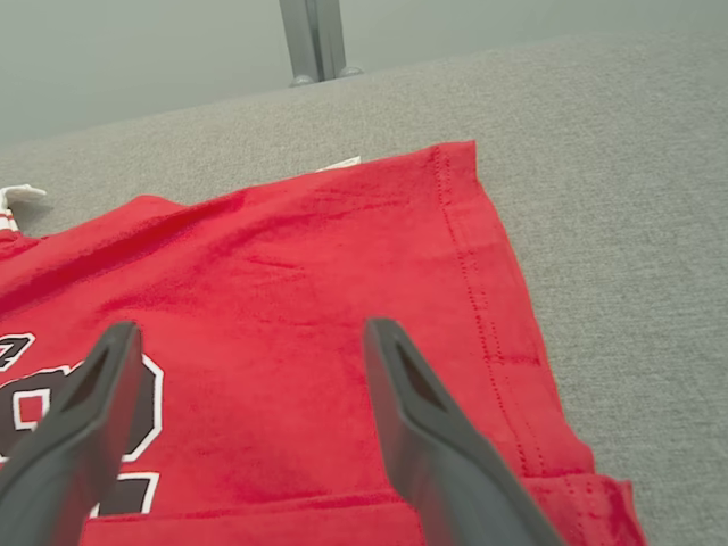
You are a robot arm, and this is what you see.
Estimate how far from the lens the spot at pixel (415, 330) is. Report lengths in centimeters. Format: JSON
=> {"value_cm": 22.8}
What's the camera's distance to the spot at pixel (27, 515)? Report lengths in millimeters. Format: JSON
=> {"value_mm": 60}
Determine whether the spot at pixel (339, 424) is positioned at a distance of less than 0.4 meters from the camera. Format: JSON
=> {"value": true}
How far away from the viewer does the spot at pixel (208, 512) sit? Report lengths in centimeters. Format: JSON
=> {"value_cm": 17.8}
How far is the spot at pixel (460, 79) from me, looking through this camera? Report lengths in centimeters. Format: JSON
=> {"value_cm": 42.2}
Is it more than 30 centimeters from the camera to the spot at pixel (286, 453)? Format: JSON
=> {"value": false}
